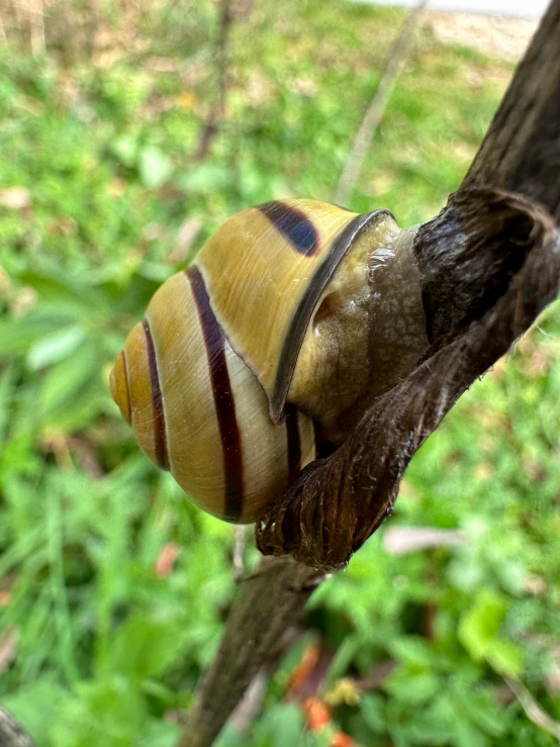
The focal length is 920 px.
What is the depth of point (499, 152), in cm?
4.2
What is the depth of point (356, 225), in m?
0.06
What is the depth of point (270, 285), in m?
0.06
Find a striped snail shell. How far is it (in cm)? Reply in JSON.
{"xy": [271, 349], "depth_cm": 5.6}
